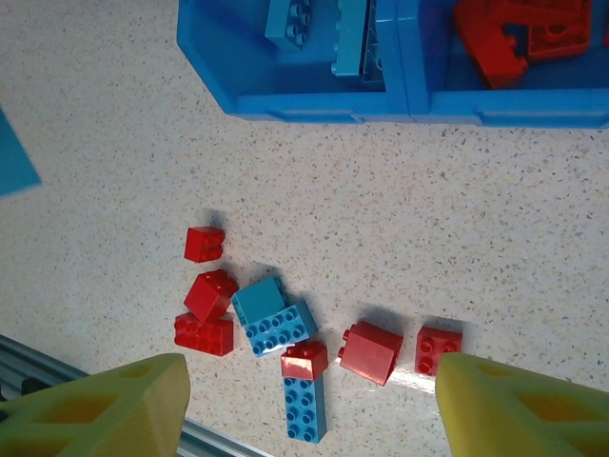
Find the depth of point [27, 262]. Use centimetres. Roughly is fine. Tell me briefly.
56 cm.

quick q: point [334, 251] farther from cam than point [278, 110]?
yes

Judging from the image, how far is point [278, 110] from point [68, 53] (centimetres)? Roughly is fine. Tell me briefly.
Around 38 cm, point to point.

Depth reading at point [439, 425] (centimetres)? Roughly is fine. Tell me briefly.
Roughly 30 cm.

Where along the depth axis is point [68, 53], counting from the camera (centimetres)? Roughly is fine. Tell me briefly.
It's roughly 48 cm from the lens.

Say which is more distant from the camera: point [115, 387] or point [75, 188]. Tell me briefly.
Point [75, 188], by depth.

